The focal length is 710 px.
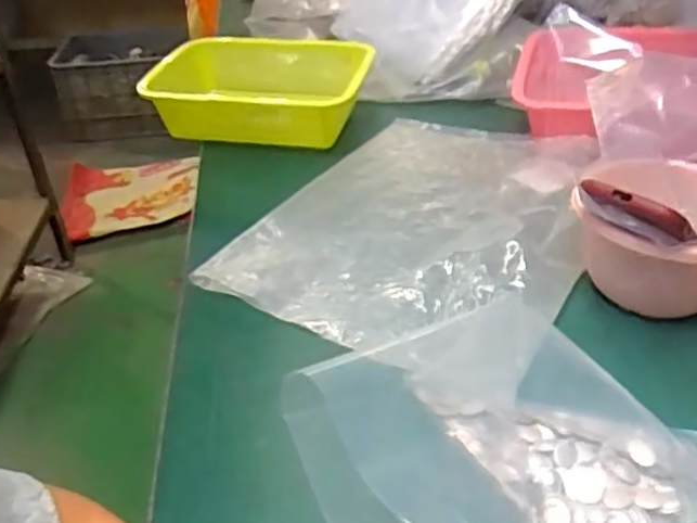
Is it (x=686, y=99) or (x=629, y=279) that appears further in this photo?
(x=686, y=99)

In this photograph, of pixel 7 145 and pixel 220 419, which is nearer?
pixel 220 419

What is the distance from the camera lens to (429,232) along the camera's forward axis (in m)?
0.719

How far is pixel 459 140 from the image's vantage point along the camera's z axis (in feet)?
2.876

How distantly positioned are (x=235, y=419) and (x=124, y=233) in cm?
166.9

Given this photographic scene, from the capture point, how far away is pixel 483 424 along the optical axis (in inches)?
19.84

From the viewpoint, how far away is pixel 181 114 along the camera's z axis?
86.6cm

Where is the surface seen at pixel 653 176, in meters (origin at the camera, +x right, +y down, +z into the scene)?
(0.270, -0.076, 0.639)

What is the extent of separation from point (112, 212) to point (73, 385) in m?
0.693

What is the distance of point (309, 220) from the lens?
734mm

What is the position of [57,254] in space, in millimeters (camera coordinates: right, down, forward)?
(-815, -20, 1975)

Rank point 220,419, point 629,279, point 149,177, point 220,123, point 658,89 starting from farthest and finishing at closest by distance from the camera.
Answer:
point 149,177
point 220,123
point 658,89
point 629,279
point 220,419

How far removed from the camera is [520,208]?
0.734m

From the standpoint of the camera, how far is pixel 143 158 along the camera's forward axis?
2642mm

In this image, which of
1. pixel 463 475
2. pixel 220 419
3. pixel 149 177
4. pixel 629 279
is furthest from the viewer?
pixel 149 177

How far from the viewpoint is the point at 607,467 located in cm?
46.1

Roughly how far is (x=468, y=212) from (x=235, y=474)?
0.381m

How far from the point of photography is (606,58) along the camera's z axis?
90.4 cm

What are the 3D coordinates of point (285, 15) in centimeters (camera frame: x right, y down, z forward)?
(-9.5, -37.1, 107.4)

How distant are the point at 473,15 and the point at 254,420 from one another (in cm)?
65.5

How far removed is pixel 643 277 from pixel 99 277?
166.0cm

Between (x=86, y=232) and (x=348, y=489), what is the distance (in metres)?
1.885
